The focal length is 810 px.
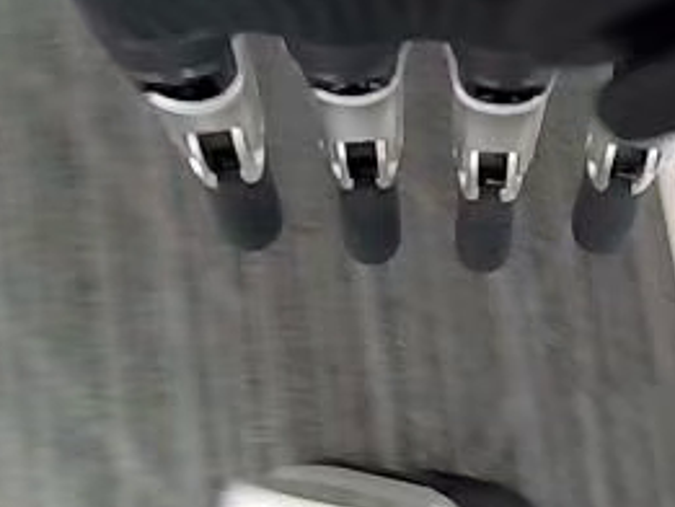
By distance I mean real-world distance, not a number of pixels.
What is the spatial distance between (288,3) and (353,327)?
570 millimetres

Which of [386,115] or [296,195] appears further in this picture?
[296,195]

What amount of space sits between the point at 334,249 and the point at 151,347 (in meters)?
0.160

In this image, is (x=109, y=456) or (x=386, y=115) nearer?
(x=386, y=115)

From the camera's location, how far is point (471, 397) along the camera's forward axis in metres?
0.629

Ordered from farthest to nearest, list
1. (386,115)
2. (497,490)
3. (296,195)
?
1. (296,195)
2. (497,490)
3. (386,115)

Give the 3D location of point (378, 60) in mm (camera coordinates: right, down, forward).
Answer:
(7, -28, 126)

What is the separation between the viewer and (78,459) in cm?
64.9

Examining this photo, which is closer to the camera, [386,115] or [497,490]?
[386,115]

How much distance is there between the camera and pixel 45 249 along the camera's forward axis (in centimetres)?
69.1

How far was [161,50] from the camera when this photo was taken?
109mm

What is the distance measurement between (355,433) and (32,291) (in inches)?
10.59

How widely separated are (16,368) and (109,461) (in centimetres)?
10.0

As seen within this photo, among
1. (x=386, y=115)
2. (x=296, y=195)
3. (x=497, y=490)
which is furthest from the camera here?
(x=296, y=195)

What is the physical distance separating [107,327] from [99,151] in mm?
140

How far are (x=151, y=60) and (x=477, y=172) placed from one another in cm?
6.4

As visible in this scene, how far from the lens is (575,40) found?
0.073 meters

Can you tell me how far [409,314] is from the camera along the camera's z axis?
65.1 centimetres

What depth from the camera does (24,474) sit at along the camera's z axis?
65.0 cm

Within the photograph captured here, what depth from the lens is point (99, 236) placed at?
0.690 metres

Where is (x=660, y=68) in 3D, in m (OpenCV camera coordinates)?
(0.027, -0.016, 0.066)

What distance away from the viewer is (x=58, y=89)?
722 mm

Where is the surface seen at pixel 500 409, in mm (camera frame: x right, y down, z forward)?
(128, 124, 625)
